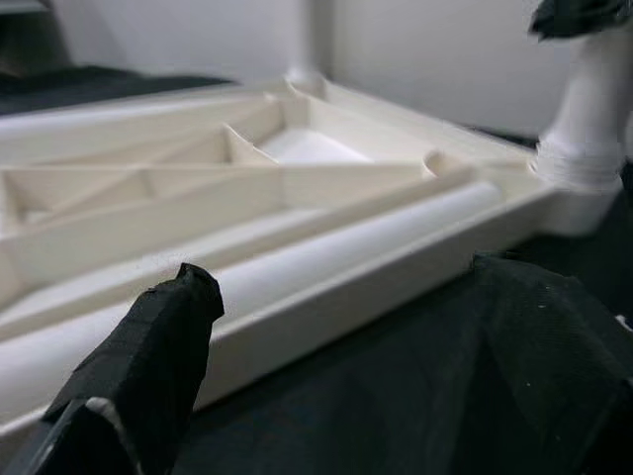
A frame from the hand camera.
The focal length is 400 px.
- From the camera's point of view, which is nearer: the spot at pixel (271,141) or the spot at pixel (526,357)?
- The spot at pixel (526,357) is closer to the camera.
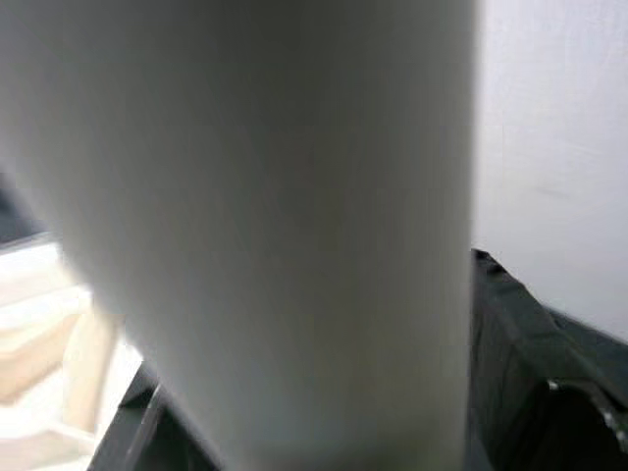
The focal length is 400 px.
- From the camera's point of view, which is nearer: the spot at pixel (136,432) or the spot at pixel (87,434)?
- The spot at pixel (136,432) is closer to the camera.
